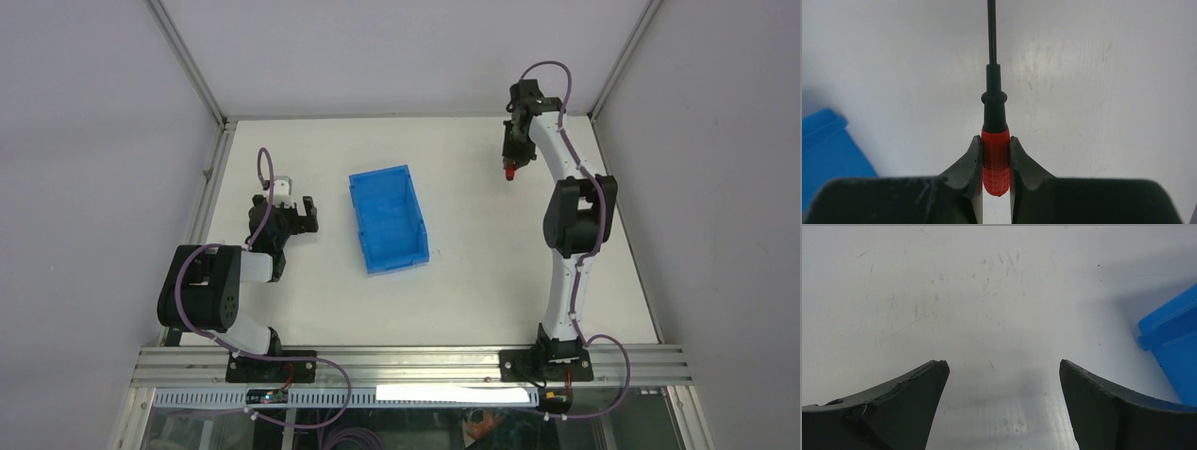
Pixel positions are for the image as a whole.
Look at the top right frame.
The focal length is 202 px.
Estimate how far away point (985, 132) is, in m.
0.13
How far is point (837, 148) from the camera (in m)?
0.26
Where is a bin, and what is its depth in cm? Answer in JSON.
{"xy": [830, 149], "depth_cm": 25.5}
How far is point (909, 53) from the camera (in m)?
0.25
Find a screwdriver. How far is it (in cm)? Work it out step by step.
Position in the image: (995, 154)
Edges: (981, 98), (1006, 98)
Size in pixels = 1006 - 981 = 25 px
Real size ≈ 1.6 cm
Depth = focal length · real size / size in pixels = 202 · 1.6 / 25 = 12.9 cm
